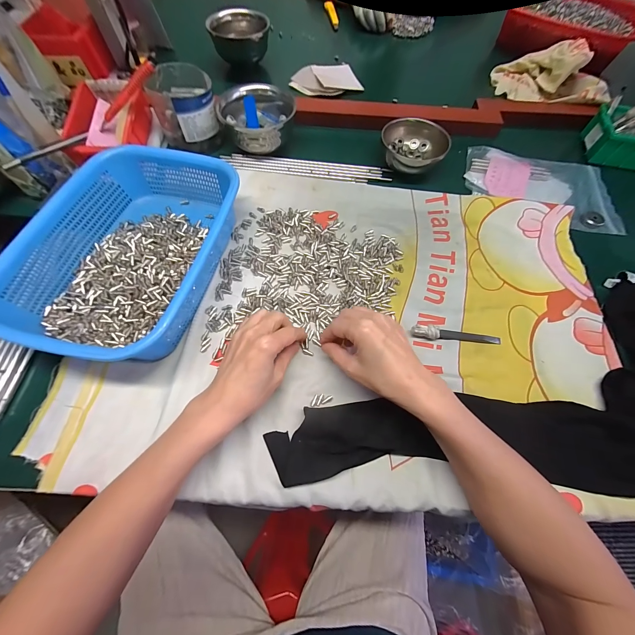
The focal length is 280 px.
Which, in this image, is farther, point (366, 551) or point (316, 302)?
point (366, 551)

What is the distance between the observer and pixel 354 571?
0.408 metres

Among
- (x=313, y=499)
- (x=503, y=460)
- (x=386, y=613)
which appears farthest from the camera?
(x=386, y=613)

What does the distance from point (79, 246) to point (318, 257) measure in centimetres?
31.5

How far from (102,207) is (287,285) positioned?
0.915ft

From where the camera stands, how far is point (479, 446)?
224 millimetres

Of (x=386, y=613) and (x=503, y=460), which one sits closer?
(x=503, y=460)

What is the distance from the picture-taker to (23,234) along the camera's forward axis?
0.308 metres

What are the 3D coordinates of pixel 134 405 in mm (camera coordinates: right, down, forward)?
(-197, 94, 297)

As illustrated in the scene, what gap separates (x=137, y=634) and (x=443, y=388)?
0.500 meters

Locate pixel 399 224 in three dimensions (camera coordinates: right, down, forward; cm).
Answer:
(12.4, -14.0, 41.7)

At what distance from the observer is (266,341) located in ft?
0.845

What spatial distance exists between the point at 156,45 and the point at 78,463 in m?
0.817

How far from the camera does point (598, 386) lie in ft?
1.001

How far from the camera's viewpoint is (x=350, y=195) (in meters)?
0.435

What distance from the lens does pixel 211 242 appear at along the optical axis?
12.15 inches

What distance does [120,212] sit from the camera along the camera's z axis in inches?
15.88

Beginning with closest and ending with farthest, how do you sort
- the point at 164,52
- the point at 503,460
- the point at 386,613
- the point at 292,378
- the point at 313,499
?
the point at 503,460
the point at 313,499
the point at 292,378
the point at 386,613
the point at 164,52

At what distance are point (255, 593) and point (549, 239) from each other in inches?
27.31

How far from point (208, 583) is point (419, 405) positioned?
0.448 m

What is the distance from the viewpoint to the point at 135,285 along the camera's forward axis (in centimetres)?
33.9

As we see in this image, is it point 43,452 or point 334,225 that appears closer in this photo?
point 43,452

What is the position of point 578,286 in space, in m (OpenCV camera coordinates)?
(0.348, -0.041, 0.368)
